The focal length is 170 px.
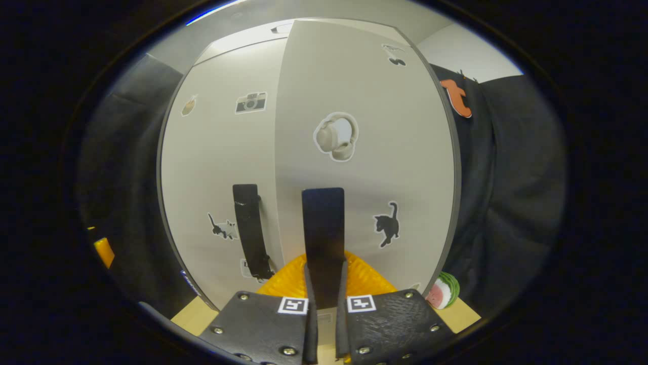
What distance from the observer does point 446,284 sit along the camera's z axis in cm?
31.3

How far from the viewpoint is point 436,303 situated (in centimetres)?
28.4

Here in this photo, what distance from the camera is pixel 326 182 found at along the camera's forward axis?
0.14 meters
